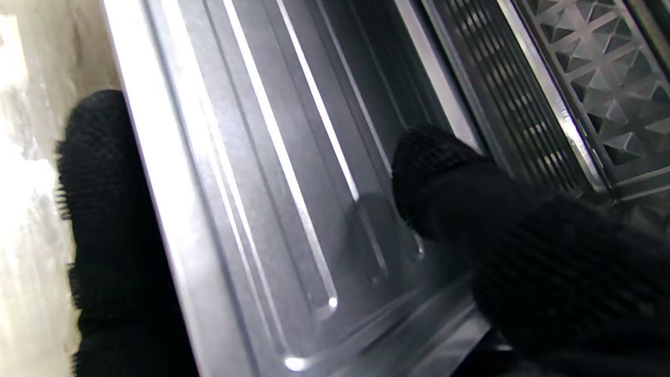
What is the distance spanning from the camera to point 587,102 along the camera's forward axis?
205 millimetres

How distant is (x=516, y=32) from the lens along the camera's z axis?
22.4 cm

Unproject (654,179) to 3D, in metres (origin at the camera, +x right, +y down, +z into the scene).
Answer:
(0.174, -0.005, 0.189)

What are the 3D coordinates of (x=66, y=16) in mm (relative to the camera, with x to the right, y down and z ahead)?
(-108, -69, 143)

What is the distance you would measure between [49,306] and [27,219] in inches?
1.13

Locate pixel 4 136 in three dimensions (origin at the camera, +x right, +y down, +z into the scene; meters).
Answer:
(-0.109, -0.017, 0.119)

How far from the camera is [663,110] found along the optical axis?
0.592 ft

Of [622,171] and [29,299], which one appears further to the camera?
[622,171]

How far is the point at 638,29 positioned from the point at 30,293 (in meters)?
0.29

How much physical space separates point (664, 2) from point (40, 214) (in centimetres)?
28.8

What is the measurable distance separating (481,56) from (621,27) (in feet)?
0.25

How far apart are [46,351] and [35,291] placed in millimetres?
18

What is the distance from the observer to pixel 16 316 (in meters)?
0.11

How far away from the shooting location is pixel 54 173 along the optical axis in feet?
0.41

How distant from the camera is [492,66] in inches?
9.11

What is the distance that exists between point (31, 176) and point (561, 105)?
259mm

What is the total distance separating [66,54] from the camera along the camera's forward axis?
13.9 cm

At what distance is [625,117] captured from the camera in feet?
0.63

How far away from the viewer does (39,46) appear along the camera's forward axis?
0.13m
